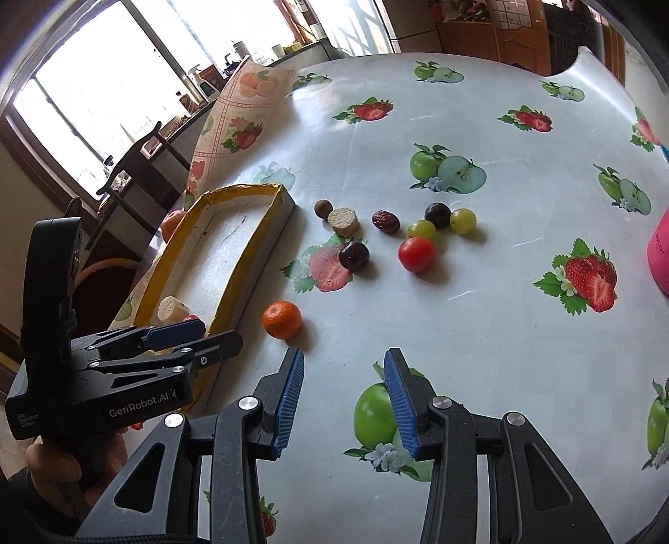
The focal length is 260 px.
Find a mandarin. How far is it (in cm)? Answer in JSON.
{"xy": [282, 319], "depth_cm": 21.8}
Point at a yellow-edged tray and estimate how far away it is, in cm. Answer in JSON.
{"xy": [255, 247], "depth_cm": 27.4}
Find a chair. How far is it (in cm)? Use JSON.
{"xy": [138, 168], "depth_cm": 84.8}
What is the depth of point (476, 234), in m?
0.215
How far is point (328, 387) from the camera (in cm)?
19.8
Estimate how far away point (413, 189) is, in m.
0.267
